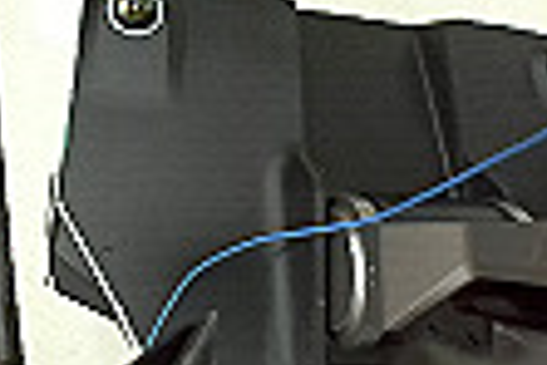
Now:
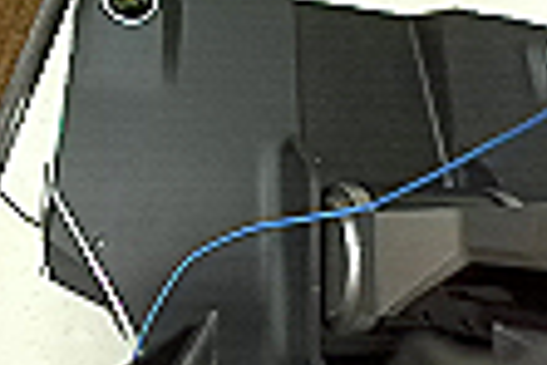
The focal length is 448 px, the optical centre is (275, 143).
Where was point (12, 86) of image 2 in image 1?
out of view
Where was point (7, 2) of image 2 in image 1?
out of view
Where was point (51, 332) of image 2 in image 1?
out of view
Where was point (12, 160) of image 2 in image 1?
[19, 302]
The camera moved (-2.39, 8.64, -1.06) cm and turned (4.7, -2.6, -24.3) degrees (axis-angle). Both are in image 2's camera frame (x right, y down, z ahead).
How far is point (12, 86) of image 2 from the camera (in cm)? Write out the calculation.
Same point in image 1: out of view, so can't triangulate
Depth: about 65.1 cm
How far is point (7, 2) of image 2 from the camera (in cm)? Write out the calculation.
Same point in image 1: out of view, so can't triangulate
Depth: about 66.8 cm
